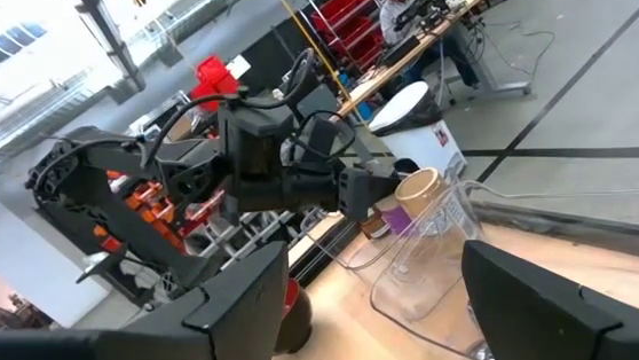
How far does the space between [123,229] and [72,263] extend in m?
4.680

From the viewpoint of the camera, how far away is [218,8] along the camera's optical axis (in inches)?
167.32

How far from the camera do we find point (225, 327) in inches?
2.48

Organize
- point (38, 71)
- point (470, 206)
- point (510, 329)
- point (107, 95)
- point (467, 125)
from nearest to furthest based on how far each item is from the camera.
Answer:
point (510, 329) → point (470, 206) → point (467, 125) → point (38, 71) → point (107, 95)

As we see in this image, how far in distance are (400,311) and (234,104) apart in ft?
1.015

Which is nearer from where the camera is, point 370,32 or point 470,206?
point 470,206

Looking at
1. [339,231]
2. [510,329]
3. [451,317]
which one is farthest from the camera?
[339,231]

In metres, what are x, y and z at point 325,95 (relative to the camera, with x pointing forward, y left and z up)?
(2.268, -0.043, 0.510)

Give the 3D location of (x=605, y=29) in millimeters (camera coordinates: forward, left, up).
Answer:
(2575, -2066, 1089)

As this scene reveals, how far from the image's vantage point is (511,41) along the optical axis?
3.593 metres

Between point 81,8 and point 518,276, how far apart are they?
3.400 meters

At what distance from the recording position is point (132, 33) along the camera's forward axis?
3.808 metres

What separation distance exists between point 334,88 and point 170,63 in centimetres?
264.5

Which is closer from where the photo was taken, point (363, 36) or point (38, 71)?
point (38, 71)

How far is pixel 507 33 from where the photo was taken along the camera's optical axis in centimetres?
385.4

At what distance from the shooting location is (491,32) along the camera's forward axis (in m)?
4.215

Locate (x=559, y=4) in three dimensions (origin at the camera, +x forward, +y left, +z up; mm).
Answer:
(3561, -2377, 1741)

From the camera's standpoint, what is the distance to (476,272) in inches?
3.70

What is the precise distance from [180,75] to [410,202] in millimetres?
4343

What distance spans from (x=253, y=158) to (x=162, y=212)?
199.3 cm

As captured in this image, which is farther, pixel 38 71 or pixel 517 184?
pixel 38 71

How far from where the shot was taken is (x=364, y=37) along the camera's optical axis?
4.390 m

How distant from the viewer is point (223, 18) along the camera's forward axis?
429.1 cm
